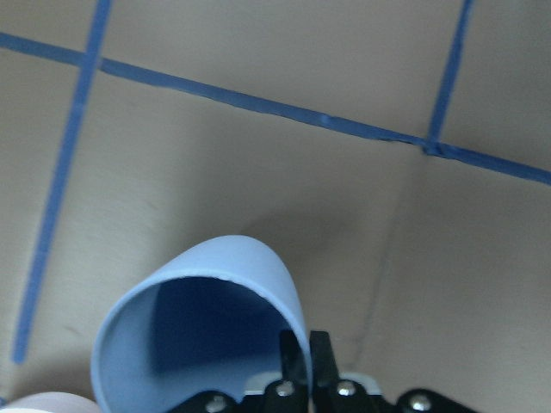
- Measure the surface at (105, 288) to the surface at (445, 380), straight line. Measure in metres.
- 0.254 m
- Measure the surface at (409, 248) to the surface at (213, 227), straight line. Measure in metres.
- 0.141 m
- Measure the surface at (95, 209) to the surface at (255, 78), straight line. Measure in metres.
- 0.143 m
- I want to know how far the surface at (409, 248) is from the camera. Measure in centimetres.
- 28.7 cm
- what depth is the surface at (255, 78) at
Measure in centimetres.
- 27.6 cm
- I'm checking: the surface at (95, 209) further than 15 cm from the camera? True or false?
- true
